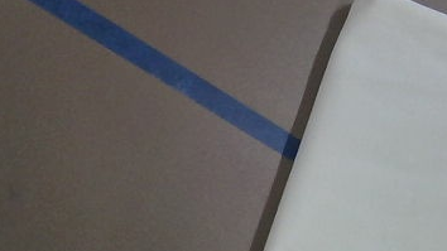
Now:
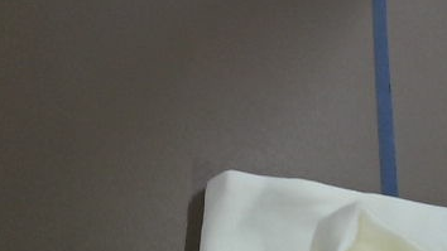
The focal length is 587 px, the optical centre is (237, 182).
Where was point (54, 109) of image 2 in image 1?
out of view
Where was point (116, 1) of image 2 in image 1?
out of view
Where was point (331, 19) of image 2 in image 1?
out of view
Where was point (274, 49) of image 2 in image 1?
out of view
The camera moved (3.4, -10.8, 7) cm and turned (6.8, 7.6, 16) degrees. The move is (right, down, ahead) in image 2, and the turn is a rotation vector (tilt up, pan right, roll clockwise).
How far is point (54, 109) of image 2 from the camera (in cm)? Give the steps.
Match in image 1: out of view, so can't triangulate
Depth by eye ≈ 23.3 cm
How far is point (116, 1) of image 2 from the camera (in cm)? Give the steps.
Match in image 1: out of view, so can't triangulate
Depth by eye ≈ 27.3 cm
